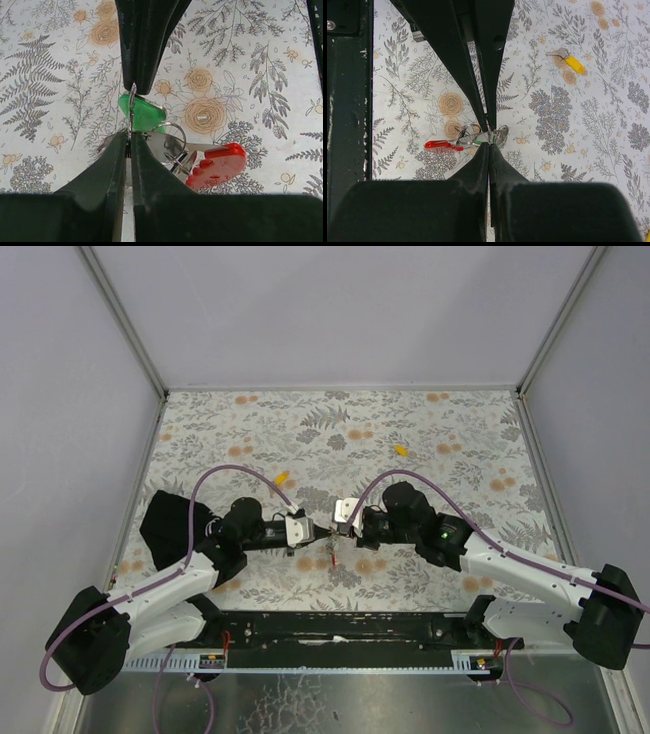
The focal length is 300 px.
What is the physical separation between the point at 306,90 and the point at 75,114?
23.8 centimetres

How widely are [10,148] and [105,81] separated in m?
0.134

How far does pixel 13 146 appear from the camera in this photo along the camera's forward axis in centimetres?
33.0

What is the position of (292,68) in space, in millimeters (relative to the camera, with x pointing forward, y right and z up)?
(305, 129, 52)

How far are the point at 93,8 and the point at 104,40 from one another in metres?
0.064

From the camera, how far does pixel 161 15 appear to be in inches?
4.05

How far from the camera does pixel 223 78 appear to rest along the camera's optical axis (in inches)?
12.39

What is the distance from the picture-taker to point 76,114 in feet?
1.086

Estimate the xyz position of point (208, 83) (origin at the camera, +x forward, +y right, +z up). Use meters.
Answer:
(0.316, 0.049, 0.039)

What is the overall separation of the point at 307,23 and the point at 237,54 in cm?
8.0

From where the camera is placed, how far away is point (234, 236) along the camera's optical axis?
0.033 metres

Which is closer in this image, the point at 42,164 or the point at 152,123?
the point at 152,123

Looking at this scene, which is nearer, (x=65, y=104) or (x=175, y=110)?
(x=175, y=110)

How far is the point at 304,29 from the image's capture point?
32.0 centimetres

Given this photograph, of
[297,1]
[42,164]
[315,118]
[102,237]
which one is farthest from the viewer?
[297,1]

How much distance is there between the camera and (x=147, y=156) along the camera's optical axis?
0.367ft

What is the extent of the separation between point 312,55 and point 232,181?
0.151 m

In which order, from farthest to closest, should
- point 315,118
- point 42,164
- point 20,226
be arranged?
point 42,164 > point 315,118 > point 20,226

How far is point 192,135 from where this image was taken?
0.296 m

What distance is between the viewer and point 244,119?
293mm

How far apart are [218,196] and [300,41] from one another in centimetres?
32.4

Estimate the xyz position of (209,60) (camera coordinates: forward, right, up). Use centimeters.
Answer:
(32.7, 5.2, 6.5)
